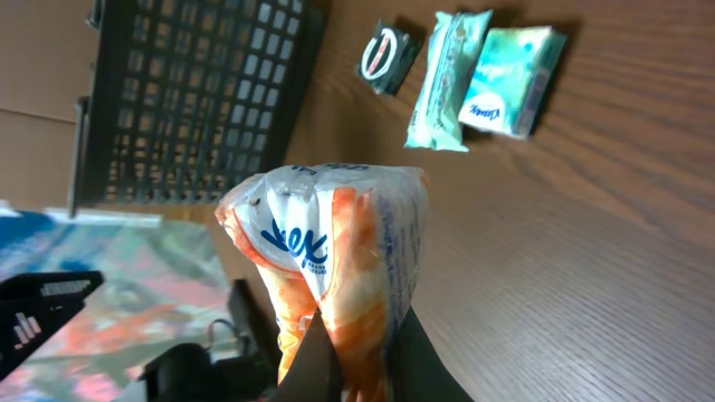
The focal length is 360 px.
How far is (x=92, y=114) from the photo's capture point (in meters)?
0.407

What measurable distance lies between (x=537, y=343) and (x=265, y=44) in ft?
1.546

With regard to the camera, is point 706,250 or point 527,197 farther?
point 527,197

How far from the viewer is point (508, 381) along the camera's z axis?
26.2 centimetres

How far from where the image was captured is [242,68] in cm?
49.4

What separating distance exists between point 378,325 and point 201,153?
50.3cm

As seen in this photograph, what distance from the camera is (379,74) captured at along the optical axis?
0.385 metres

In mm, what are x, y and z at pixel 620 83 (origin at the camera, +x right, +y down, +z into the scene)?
(168, -73, 226)

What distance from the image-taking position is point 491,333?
0.278m

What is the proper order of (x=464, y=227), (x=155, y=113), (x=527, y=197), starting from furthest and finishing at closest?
(x=155, y=113) → (x=464, y=227) → (x=527, y=197)

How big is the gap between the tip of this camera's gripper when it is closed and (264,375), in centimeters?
49.5

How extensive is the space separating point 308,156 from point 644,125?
0.400m

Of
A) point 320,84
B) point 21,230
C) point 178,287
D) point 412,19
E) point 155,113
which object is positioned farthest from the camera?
point 178,287

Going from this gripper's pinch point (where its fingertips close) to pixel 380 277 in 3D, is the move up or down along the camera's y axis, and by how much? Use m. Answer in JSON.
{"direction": "up", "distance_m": 0.019}

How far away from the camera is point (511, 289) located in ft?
0.880

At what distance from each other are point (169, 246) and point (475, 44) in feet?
3.014

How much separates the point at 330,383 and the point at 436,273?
0.911ft

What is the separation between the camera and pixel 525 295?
26.0 centimetres

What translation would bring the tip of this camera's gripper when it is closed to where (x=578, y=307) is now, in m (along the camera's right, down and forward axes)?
(0.144, 0.035, 0.136)

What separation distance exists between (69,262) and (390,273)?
102.8 centimetres

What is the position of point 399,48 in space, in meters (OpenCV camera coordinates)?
(0.046, -0.152, 0.366)

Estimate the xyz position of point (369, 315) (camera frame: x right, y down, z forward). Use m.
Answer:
(0.003, 0.023, 0.073)

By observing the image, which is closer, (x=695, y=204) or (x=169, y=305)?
(x=695, y=204)

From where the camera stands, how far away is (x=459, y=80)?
11.46 inches

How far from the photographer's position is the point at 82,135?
16.35 inches

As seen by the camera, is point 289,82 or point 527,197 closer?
point 527,197

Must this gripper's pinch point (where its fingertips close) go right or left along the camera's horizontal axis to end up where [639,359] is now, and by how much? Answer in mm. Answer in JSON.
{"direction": "right", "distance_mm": 162}
